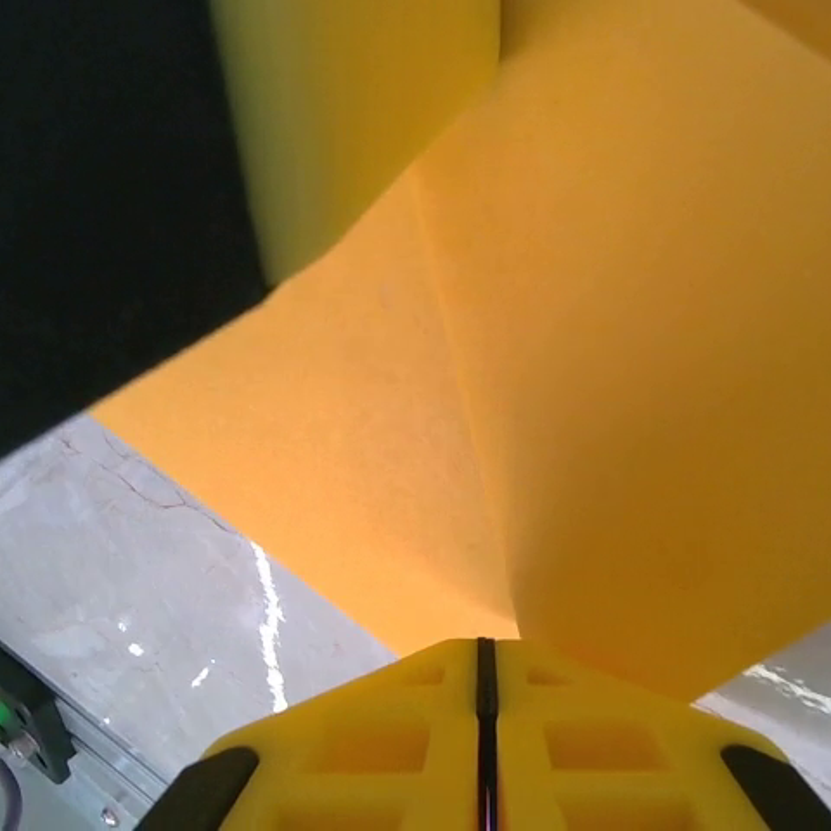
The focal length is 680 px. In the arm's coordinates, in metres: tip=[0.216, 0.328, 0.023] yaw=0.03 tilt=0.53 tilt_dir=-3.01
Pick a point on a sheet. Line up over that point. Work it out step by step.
Sheet: at (710, 381)
Spot straight below the gripper: (529, 614)
Offset right in the picture ≈ 0.019 m
Offset up in the picture ≈ 0.043 m
Picture right, in the arm's axes = (cos(yaw), sin(yaw)) = (cos(0.03), sin(0.03)) = (1.000, 0.030)
Picture up, in the arm's axes = (-sin(yaw), cos(yaw)) = (-0.030, 1.000)
Move = offset right · picture right + offset up · picture up = 0.019 · (1.000, 0.030) + 0.043 · (-0.030, 1.000) = (0.018, 0.044) m
New position = tip + move = (0.216, 0.328) + (0.018, 0.044) = (0.234, 0.372) m
Distance to move = √(0.018² + 0.044²) = 0.048 m
Lined up before moving (within 0.02 m)? 0.048 ≥ 0.02, so no
